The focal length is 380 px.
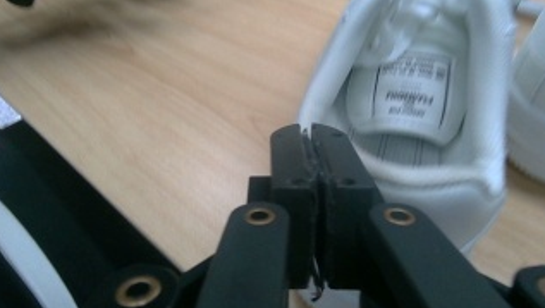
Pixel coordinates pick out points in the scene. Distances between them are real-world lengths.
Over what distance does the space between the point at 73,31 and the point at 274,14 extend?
7.71 inches

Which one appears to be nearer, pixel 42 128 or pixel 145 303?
pixel 145 303

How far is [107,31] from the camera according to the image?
0.348 m

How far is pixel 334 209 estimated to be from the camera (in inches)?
3.11

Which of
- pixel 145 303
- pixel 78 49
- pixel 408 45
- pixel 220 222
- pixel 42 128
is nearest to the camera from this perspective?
pixel 145 303

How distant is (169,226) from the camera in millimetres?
213

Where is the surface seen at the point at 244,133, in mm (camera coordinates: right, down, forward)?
(-18, -14, 250)

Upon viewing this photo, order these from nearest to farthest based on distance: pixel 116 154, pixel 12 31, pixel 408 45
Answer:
pixel 408 45 → pixel 116 154 → pixel 12 31

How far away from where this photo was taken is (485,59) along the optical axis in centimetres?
13.4

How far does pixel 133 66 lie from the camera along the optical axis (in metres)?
0.309

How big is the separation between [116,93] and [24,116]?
0.232ft

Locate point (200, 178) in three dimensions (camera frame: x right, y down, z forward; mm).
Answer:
(-44, 15, 232)

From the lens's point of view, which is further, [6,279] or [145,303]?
[6,279]

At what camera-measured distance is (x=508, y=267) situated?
17.8 cm

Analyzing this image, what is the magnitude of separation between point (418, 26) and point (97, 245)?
212 millimetres

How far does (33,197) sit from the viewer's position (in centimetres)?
25.9

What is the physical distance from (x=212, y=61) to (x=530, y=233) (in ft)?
0.793

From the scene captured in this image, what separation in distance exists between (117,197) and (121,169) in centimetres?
2.1

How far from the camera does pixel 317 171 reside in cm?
8.9

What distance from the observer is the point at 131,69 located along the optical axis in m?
0.306

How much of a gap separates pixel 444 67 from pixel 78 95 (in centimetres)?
26.7

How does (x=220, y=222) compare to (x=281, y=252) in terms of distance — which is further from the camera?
(x=220, y=222)

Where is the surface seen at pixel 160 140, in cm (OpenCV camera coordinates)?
(-7.6, -1.0, 25.4)
